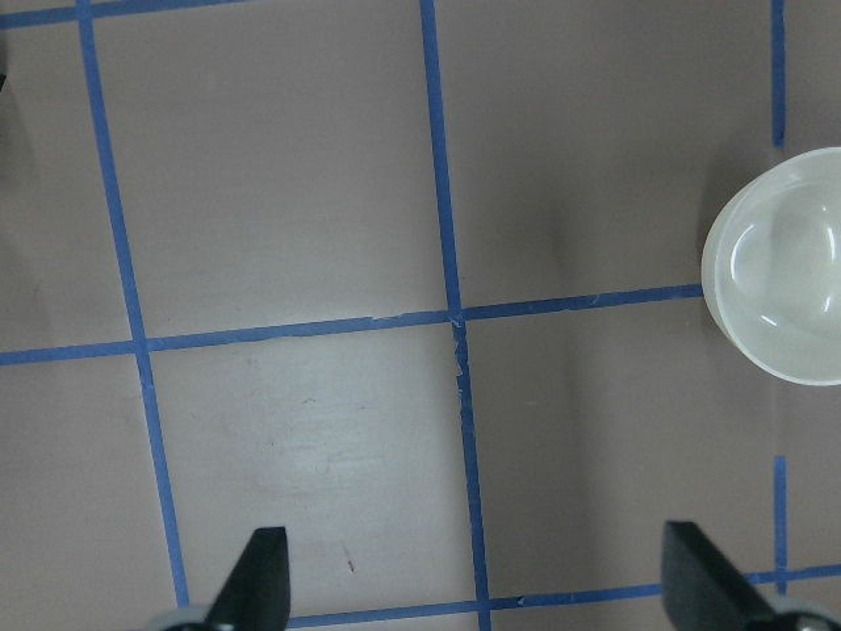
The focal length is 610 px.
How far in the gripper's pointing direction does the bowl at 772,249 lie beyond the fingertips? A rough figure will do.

11 inches from the fingertips.

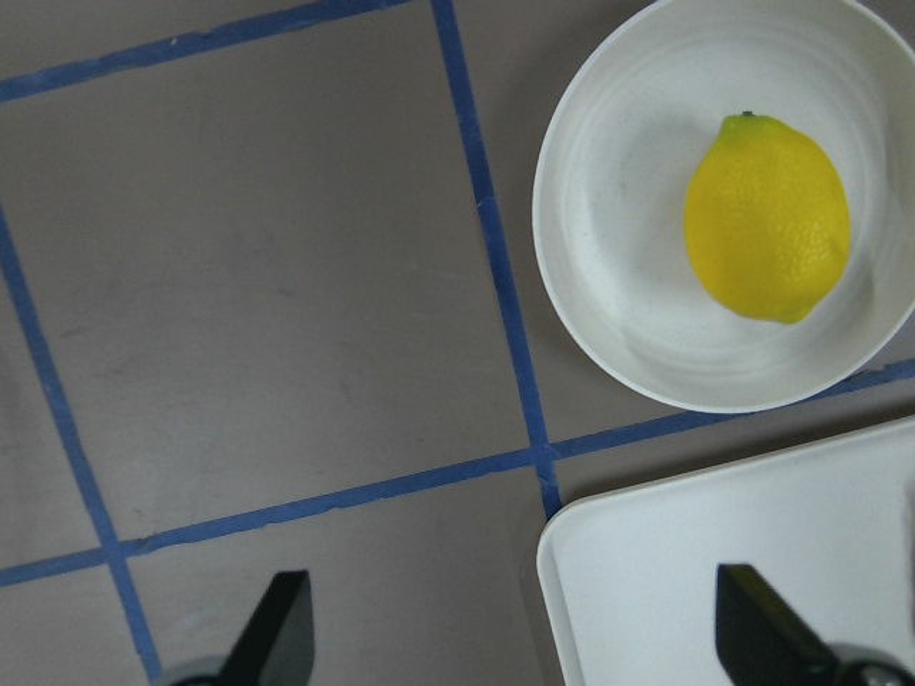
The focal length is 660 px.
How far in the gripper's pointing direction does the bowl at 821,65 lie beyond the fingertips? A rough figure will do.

7 inches from the fingertips.

